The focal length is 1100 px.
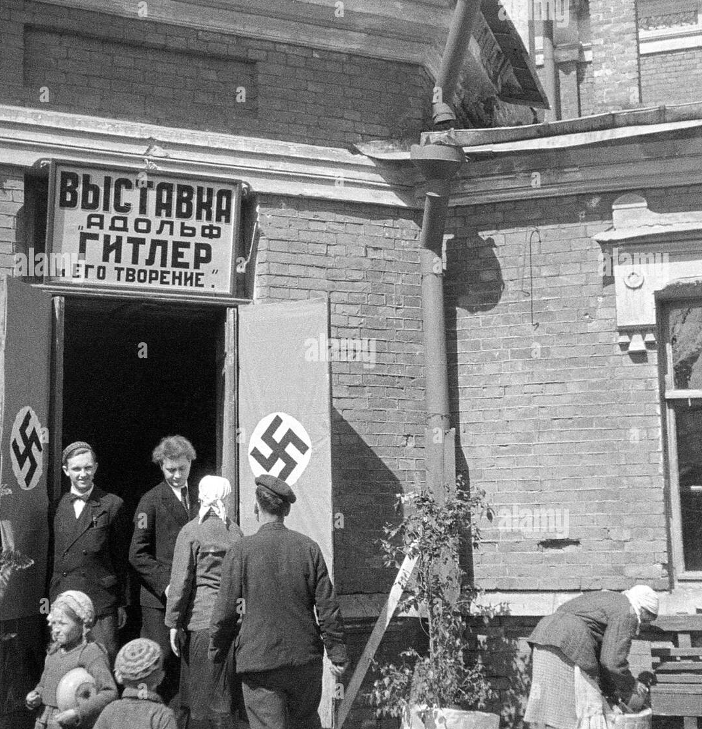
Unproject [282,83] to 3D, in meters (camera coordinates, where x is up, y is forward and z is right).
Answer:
(2.13, 8.35, -0.52)

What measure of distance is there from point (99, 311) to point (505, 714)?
4142 millimetres

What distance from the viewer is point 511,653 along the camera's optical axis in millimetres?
7906

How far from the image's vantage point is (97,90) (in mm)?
7822

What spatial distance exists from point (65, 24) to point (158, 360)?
12.6 ft

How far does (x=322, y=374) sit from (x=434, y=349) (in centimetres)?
106

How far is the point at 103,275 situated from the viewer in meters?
7.71

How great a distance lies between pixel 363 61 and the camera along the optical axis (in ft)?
28.4

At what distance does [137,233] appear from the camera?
782 centimetres

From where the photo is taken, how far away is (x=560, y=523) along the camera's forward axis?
810cm

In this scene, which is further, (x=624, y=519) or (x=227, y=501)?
(x=624, y=519)

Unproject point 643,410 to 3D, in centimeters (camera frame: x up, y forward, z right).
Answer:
(-34, 807, 215)

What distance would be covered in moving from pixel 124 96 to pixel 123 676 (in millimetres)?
4518

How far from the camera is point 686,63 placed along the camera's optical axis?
18.6m

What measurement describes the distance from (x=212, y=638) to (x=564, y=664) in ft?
6.93

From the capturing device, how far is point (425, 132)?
8.53 metres

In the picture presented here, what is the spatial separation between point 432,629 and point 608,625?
1200 mm

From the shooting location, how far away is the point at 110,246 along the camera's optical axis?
774 centimetres

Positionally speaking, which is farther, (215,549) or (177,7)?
(177,7)

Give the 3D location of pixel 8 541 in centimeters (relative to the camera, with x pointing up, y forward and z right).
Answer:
(-107, 660, -207)

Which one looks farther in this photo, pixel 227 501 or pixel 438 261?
pixel 438 261
